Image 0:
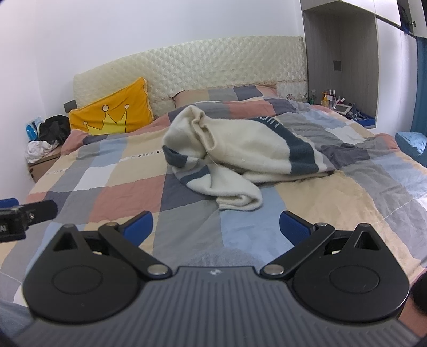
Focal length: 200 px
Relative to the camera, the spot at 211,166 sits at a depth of 57.1 cm.
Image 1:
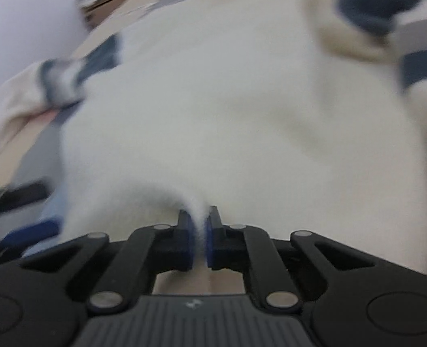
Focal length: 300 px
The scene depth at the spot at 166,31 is 44.2 cm.
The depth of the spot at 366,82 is 21.7 cm.
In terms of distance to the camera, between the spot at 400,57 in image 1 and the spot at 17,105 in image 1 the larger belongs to the spot at 17,105 in image 1.
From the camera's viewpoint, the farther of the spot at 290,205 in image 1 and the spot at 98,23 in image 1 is the spot at 98,23 in image 1.
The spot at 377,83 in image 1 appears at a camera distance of 21.2 cm.
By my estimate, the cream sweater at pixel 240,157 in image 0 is 53.7 cm from the camera.
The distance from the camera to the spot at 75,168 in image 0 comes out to 79.6 cm.
